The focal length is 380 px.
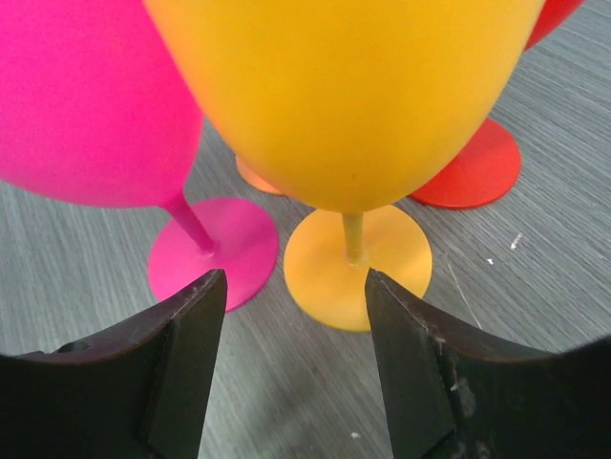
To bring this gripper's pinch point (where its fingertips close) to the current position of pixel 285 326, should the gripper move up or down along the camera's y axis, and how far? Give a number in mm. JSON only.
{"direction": "down", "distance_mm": 27}

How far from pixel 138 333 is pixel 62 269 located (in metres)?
0.172

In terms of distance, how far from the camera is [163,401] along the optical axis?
8.4cm

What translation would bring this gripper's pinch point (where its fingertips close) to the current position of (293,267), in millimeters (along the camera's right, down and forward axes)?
(-1, -1, 44)

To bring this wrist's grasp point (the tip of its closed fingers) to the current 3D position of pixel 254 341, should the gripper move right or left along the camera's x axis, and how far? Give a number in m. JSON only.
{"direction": "left", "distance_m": 0.020}

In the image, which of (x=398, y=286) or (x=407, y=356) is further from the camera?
(x=398, y=286)

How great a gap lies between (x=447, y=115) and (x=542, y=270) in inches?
5.64

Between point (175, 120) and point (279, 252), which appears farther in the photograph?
point (279, 252)

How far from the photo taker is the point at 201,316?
0.115 meters

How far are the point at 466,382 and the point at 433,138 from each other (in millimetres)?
44

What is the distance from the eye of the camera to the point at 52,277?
0.716ft

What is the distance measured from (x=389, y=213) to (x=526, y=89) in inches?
5.04

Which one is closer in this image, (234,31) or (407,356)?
(234,31)

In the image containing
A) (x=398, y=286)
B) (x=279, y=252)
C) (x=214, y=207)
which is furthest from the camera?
(x=214, y=207)

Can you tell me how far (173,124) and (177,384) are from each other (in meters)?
0.071

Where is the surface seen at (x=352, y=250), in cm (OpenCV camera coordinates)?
(2.5, 0.8, 17.7)

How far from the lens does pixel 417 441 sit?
0.087 metres

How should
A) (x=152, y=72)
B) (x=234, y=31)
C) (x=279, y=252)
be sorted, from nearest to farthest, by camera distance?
(x=234, y=31) → (x=152, y=72) → (x=279, y=252)

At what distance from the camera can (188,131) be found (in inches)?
4.59

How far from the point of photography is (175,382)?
91mm

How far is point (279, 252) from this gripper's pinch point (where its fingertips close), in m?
0.054

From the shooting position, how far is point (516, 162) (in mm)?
204

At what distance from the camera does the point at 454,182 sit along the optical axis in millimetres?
203

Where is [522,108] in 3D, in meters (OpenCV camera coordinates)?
(0.135, -0.076, 0.226)

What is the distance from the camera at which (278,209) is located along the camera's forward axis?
0.712 ft

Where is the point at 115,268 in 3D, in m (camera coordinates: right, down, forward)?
(-0.106, 0.020, 0.214)

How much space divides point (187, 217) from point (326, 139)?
0.120 metres
